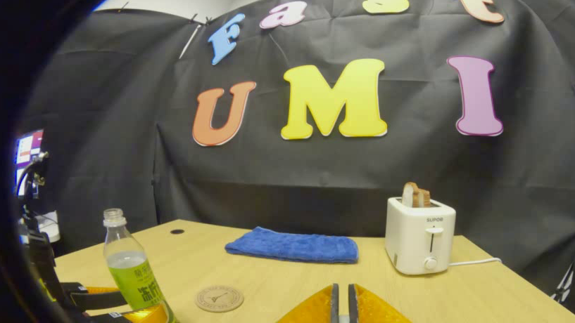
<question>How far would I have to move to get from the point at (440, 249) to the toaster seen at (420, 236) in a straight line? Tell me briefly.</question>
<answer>Around 62 mm.</answer>
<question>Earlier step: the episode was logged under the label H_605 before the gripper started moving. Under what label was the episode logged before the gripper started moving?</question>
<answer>The episode was logged under the label H_605.</answer>
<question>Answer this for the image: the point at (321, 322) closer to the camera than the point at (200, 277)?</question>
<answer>Yes.</answer>
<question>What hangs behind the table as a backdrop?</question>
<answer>A black sheet with colourful letters on it hangs behind the table.</answer>
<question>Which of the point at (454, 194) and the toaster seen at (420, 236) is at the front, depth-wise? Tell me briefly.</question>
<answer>That would be the toaster seen at (420, 236).</answer>
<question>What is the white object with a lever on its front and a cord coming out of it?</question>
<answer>It is a toaster.</answer>
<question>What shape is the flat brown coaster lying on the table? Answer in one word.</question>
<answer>Round</answer>
